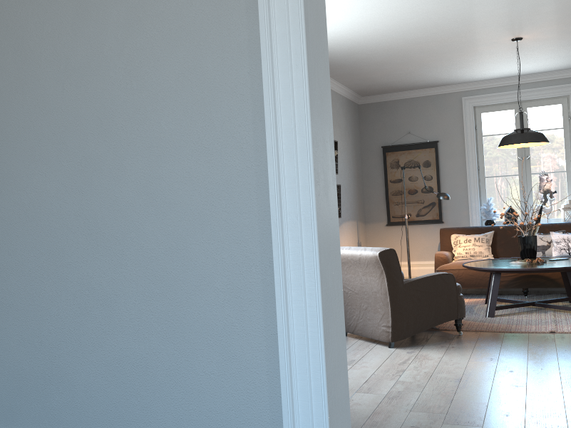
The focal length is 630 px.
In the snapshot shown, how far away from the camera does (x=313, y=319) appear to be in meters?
1.86

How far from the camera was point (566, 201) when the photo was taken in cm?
815

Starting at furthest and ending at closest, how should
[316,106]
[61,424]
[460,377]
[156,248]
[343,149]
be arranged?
[343,149] > [460,377] > [61,424] > [156,248] > [316,106]

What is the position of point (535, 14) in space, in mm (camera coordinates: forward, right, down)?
(5662, 2191, -1756)

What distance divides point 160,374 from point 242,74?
101 centimetres

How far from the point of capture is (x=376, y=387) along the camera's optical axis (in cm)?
397

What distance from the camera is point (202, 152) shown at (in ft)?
6.55

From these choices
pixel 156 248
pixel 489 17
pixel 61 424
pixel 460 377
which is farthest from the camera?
pixel 489 17

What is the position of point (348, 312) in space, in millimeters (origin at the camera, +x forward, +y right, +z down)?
(5535, 550, 862)

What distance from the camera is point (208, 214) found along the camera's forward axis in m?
2.00

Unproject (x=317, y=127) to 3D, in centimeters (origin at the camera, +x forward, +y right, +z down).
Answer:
(191, 10, -26)

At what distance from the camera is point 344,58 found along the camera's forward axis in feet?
22.1

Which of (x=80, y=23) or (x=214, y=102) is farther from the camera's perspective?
(x=80, y=23)

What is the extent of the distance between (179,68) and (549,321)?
15.8 ft

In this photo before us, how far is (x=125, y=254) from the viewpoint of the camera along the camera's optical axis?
2111mm

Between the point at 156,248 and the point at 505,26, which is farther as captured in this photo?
the point at 505,26

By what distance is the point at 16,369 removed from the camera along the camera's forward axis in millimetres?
2294

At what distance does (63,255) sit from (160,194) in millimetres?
454

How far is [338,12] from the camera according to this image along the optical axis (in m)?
5.20

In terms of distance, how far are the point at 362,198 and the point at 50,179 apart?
7.15m

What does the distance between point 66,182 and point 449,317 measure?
388 cm

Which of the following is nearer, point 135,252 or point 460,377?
point 135,252

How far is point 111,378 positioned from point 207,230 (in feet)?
2.09
